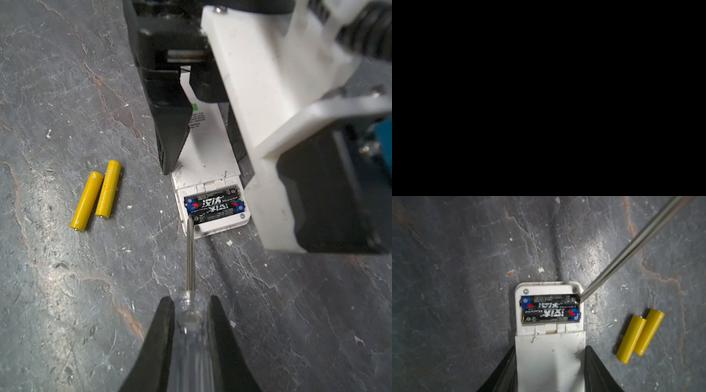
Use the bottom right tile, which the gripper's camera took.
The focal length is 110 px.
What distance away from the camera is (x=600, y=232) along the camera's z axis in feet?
0.309

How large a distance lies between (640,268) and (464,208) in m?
0.153

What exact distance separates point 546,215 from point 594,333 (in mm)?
106

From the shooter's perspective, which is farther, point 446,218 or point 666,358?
point 666,358

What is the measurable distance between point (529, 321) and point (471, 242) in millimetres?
71

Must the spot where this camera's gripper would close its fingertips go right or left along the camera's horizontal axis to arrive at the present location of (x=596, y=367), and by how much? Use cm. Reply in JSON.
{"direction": "right", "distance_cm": 2.9}

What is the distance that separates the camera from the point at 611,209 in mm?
93

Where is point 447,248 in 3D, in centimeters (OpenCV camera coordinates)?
(-7.8, -2.9, 8.2)

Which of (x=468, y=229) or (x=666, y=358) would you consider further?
(x=666, y=358)

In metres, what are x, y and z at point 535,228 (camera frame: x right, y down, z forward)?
(-0.012, -0.047, 0.087)

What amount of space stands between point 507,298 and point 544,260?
0.043m

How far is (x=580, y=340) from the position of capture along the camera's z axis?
0.280 ft

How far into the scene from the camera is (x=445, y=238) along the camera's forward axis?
3.18 inches

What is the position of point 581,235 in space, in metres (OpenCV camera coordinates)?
(0.025, -0.044, 0.093)

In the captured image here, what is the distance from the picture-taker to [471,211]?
0.081 metres

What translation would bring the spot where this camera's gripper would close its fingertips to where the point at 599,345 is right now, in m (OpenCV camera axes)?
(0.048, -0.001, 0.014)

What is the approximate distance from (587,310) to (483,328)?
92 mm

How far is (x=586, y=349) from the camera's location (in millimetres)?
87

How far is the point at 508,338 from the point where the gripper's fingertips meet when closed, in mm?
38

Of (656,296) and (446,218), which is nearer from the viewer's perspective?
(446,218)

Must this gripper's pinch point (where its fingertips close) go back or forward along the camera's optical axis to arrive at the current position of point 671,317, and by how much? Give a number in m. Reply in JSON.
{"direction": "forward", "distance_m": 0.020}

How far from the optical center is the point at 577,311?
83 millimetres

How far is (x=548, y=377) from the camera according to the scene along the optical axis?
8.5cm

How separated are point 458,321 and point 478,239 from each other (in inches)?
2.52

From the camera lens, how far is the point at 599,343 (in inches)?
4.24
